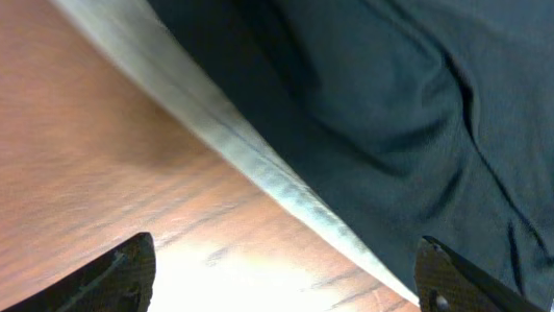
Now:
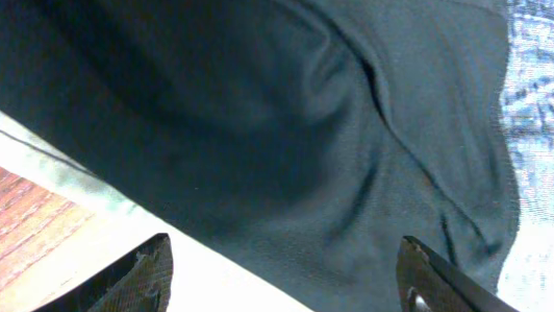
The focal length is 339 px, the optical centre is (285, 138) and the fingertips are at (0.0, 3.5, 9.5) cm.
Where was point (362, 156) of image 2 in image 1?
[451, 161]
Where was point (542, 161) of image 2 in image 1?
out of view
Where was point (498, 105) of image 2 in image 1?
out of view
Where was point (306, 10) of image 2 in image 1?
[427, 42]
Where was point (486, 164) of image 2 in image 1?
out of view
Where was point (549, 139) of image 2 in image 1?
out of view
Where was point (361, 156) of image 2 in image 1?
[451, 161]
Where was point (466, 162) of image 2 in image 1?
[536, 182]
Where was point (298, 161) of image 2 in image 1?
[397, 154]
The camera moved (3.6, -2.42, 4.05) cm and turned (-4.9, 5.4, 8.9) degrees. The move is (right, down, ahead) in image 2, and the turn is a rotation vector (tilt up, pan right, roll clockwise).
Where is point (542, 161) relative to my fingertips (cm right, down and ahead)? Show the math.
Same point in image 1: out of view, so can't triangulate
Depth by eye ≈ 19.0 cm
Right of the camera ≈ 14.6 cm
Down from the camera ≈ 1.3 cm
Offset = (right, down, depth) − fingertips = (14.6, 1.3, 19.0) − (0.0, 3.5, 9.5) = (14.6, -2.2, 9.5) cm
Between the fingers? no
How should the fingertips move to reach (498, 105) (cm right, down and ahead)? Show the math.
Same point in image 1: out of view, so can't triangulate
Depth by eye ≈ 17.9 cm
Right of the camera ≈ 11.4 cm
Down from the camera ≈ -1.7 cm
Offset = (right, down, depth) − fingertips = (11.4, -1.7, 17.9) − (0.0, 3.5, 9.5) = (11.4, -5.2, 8.4) cm
Between the fingers? no
